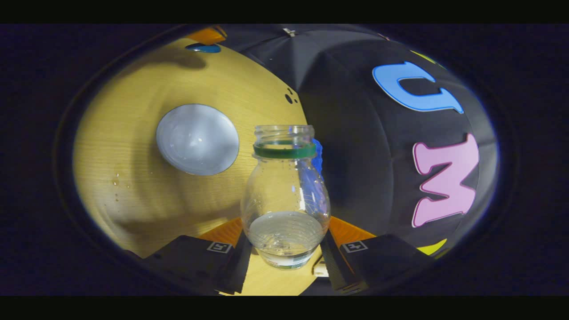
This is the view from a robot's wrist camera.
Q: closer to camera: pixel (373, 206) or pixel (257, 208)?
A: pixel (257, 208)
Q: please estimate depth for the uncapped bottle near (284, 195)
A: 3 in
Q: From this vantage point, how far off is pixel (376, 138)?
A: 14 in
